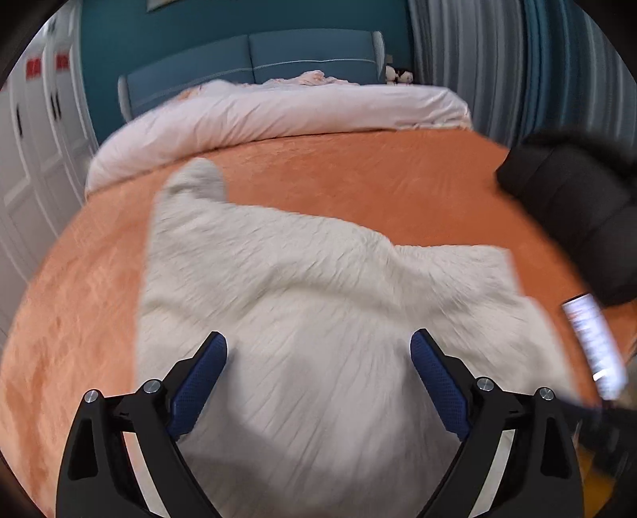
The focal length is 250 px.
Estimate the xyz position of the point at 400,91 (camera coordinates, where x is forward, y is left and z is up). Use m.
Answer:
(0.743, -0.314, 0.689)

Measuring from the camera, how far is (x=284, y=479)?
3.31 inches

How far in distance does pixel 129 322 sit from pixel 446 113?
4.168 ft

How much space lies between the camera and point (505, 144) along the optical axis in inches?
41.68

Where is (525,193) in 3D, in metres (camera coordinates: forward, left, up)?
(0.351, -0.414, 0.151)

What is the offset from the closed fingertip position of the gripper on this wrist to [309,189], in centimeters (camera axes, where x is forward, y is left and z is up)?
(30.2, 1.9, 17.7)

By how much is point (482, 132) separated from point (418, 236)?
1.539 meters

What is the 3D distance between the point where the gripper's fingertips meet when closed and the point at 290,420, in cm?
5.0

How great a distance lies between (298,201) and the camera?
1.319ft

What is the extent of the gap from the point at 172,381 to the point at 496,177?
2.079 feet

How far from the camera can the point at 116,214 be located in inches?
19.01

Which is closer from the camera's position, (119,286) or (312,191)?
(119,286)

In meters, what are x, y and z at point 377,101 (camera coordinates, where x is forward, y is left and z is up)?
(0.716, -0.203, 0.595)

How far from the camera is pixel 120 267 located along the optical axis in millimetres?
322

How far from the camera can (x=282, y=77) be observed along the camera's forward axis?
4.041 ft

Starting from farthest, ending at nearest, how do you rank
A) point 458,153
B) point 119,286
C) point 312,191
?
point 458,153 > point 312,191 > point 119,286

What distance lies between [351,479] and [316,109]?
0.867m

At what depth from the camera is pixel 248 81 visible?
47.79 inches

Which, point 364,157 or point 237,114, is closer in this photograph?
point 364,157

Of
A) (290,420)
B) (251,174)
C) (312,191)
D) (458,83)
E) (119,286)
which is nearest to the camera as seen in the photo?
(290,420)

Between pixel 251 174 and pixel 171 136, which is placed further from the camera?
pixel 171 136

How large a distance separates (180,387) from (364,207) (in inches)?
14.00

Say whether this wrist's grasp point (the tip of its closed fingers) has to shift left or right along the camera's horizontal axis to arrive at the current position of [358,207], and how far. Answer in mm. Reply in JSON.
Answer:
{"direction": "right", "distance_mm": 61}

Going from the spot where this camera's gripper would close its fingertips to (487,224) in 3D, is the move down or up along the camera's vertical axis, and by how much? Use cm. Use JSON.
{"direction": "up", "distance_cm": 10.6}

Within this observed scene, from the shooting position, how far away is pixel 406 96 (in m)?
0.747

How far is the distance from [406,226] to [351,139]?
478 mm

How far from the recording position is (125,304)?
0.264m
